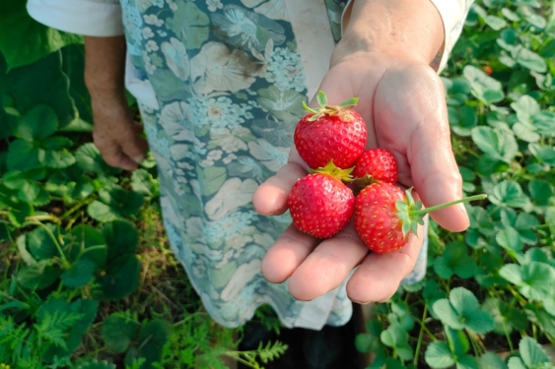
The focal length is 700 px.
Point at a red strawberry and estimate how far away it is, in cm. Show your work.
Pixel: (390, 215)
Edge pixels: (355, 223), (486, 196)
Apparent span = √((486 - 355)² + (223 - 196)²) = 134 px
True span ≈ 7.0 cm
Distance from the camera = focal length × true span / apparent span = 700 × 7.0 / 134 = 36.6 cm
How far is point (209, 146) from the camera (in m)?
0.458
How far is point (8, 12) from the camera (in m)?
0.530
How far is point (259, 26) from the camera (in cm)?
40.3
